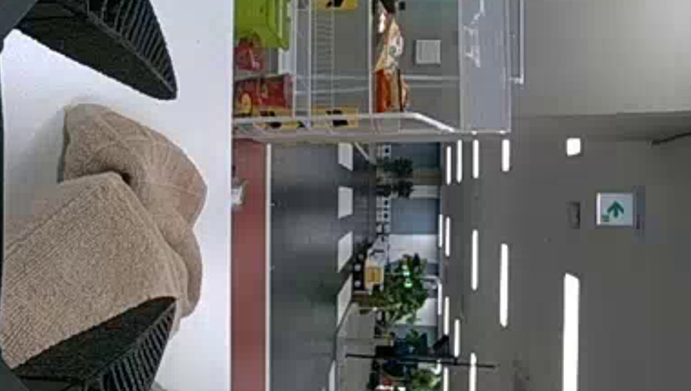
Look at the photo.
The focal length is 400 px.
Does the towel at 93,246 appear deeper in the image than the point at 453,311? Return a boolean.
False
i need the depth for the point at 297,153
403.2 cm.
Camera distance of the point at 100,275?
23.0 cm.
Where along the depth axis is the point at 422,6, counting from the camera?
208.8 cm.
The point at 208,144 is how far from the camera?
44.8 cm.
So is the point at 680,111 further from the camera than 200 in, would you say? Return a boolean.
False
